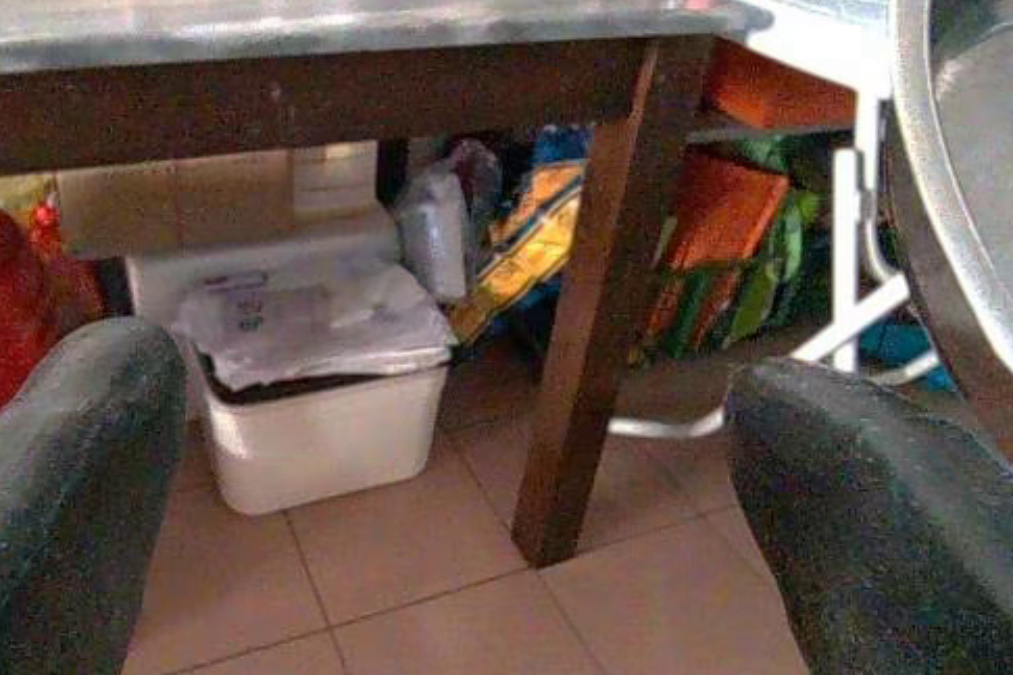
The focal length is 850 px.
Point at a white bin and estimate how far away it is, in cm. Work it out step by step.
Pixel: (317, 444)
Edge pixels: (211, 450), (432, 434)
Span in pixels = √((432 − 211)² + (450 − 434)²) = 222 px
Real span ≈ 28.6 cm
Distance from the camera = focal length × real span / span in pixels = 850 × 28.6 / 222 = 109.5 cm
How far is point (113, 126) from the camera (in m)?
0.548
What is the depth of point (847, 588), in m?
0.076
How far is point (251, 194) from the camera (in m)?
1.105
